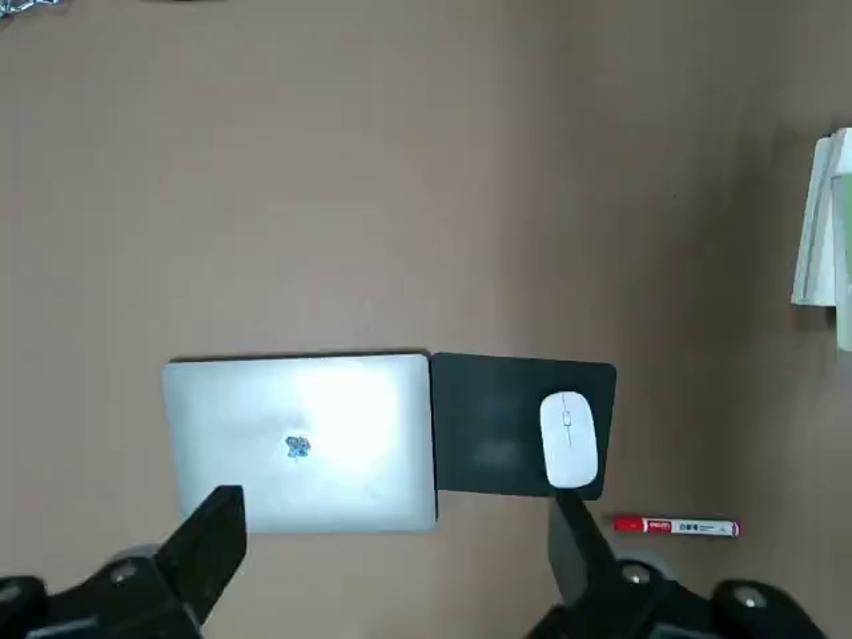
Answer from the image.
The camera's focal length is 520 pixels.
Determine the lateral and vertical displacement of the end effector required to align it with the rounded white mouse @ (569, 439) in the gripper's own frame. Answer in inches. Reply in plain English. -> The alignment correction needed for the rounded white mouse @ (569, 439) in the end effector's frame is 6.1 inches to the right and 4.9 inches down.
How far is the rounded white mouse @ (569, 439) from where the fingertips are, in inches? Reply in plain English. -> Straight-line range from the fingertips to the rounded white mouse @ (569, 439): 17.5 inches.
